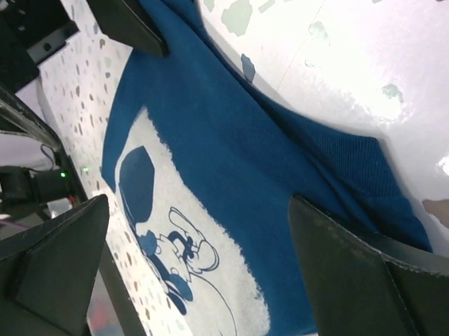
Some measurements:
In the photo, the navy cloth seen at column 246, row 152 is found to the right of the gripper.
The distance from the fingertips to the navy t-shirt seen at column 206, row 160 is 4.3cm.
